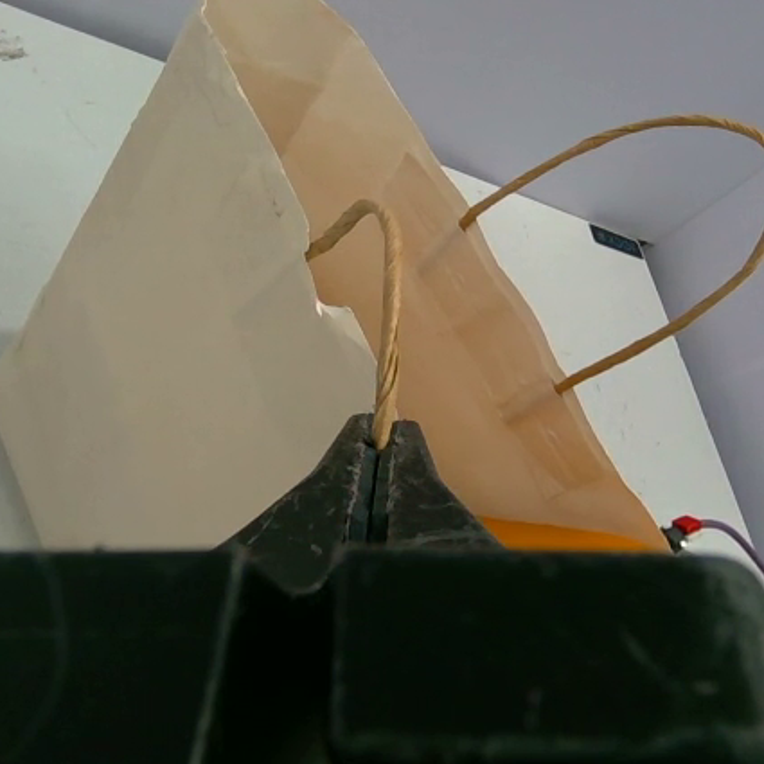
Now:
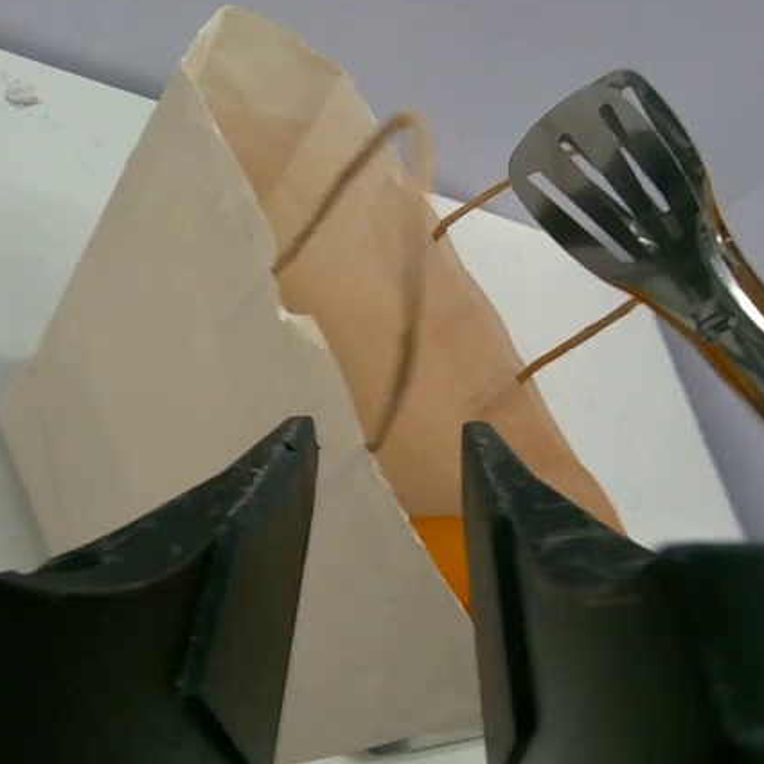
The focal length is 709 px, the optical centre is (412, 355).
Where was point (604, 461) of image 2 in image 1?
[609, 446]
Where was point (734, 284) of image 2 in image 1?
moved
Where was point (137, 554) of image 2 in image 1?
on the gripper
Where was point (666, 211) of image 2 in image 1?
moved
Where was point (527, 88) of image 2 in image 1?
[543, 57]
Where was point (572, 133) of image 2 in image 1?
moved
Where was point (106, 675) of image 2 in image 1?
on the gripper
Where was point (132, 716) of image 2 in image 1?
on the gripper
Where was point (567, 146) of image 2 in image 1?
moved
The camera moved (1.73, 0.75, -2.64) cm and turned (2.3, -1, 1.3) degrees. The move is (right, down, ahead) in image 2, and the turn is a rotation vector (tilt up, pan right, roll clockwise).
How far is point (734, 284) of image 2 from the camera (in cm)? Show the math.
Same point in image 1: it moved, so can't triangulate
Estimated depth ≈ 21.5 cm
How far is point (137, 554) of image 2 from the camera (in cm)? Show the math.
Same point in image 1: it moves with the camera, so can't triangulate
Estimated depth ≈ 7.9 cm
